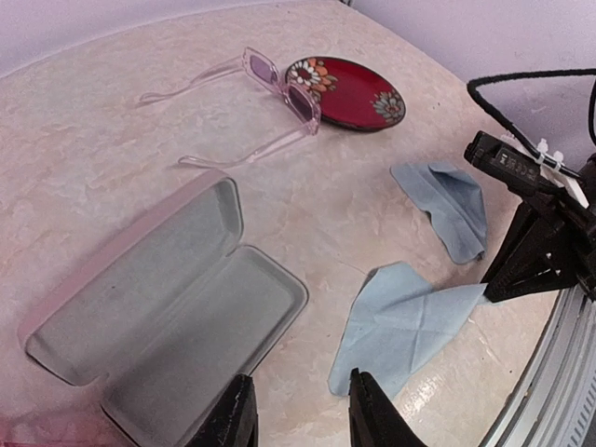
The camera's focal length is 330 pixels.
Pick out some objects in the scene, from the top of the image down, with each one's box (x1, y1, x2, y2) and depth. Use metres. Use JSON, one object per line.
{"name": "pink sunglasses", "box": [139, 47, 321, 169], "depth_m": 0.375}
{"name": "red floral plate", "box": [285, 57, 406, 131], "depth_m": 0.404}
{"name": "pink glasses case", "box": [19, 170, 307, 447], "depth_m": 0.219}

